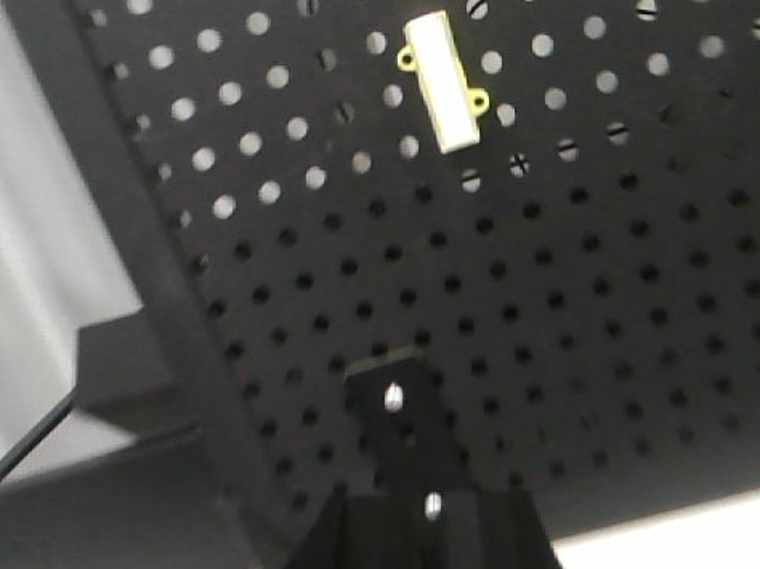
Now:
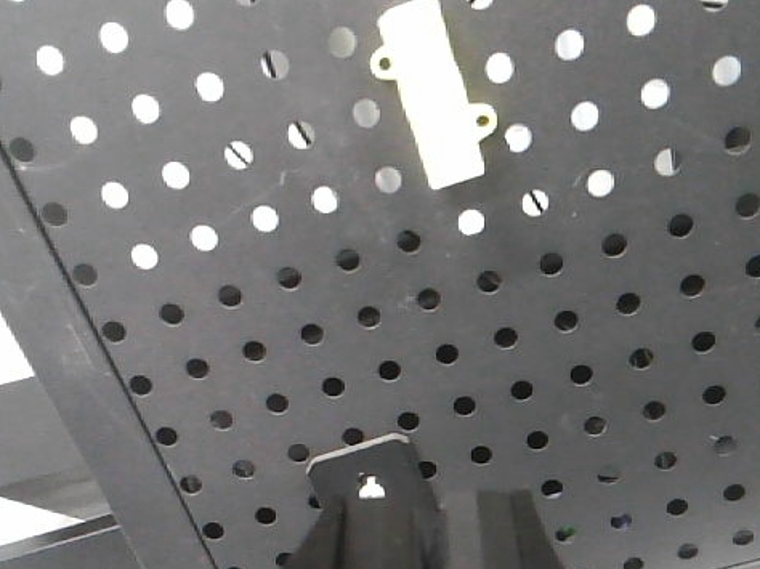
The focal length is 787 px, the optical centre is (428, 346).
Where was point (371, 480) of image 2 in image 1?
[393, 385]
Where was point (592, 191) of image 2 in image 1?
[561, 156]
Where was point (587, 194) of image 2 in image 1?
[558, 158]
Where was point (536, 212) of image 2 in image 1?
[520, 172]
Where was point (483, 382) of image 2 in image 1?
[480, 307]
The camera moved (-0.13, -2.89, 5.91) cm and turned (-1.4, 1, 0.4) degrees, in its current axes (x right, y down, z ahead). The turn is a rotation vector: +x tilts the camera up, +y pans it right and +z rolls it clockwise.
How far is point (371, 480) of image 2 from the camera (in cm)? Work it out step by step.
Match in image 1: (393, 385)
Lens distortion: small
Corrected for the turn = (393, 385) rotated by (1.4, -1, -0.4) degrees = (379, 366)
Disparity in y = 366 - 480 = -114 px
Pixels from centre = 366 - 346 = 20 px
Depth = (focal length * move down - pixels from centre * move ahead) / disparity = (787 * (-2.89) - 20 * 5.91) / (-114) = (-2274.43 - 118.2) / (-114) = -2392.63 / (-114) = 21.0 cm
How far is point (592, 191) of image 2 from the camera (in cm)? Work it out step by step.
Match in image 1: (561, 156)
Lens distortion: small
Corrected for the turn = (561, 156) rotated by (1.4, -1, -0.4) degrees = (546, 135)
Disparity in y = 135 - 191 = -56 px
Pixels from centre = 135 - 346 = -211 px
Depth = (focal length * move down - pixels from centre * move ahead) / disparity = (787 * (-2.89) - (-211) * 5.91) / (-56) = (-2274.43 - (-1247.01)) / (-56) = -1027.42 / (-56) = 18.3 cm
